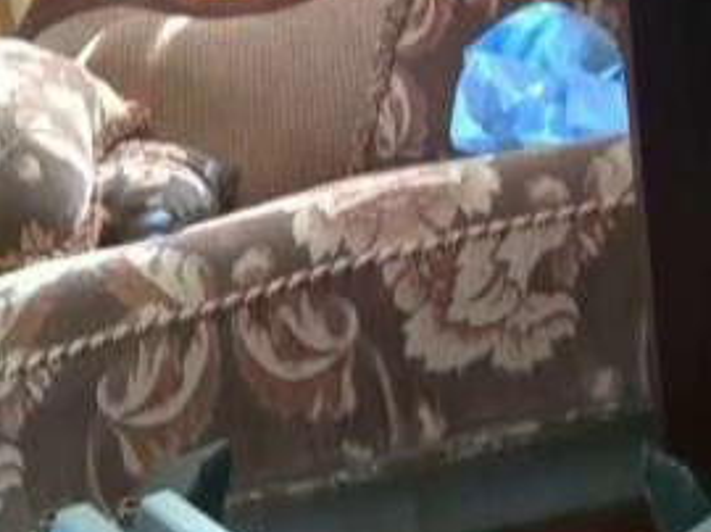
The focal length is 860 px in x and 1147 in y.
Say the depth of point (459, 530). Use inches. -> Around 40 in.
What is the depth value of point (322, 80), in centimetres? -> The depth is 173 cm.
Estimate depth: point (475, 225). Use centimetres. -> It's 92 cm away.
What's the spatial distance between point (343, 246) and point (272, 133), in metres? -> My estimate is 0.83 m.
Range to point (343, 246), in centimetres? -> Depth: 93 cm.
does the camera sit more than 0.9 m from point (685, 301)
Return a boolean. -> False
